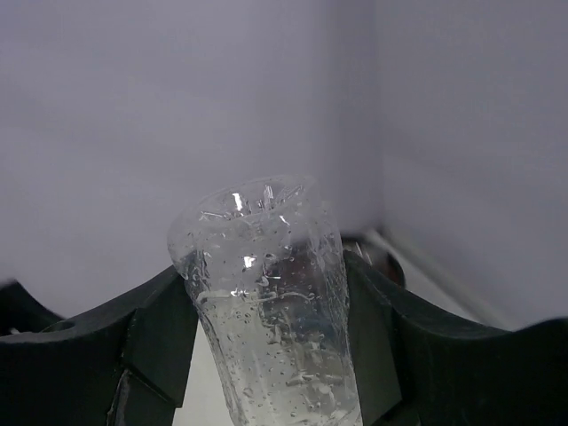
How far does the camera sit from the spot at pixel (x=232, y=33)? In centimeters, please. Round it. approximately 55 cm
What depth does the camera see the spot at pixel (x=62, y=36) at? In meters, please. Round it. approximately 0.47 m
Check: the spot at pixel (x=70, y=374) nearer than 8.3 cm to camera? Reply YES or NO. YES
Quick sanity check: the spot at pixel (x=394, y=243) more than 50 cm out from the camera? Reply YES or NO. YES
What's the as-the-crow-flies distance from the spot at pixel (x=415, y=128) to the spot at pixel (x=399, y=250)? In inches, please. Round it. approximately 13 in
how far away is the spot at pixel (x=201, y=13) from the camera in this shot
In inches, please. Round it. approximately 21 in
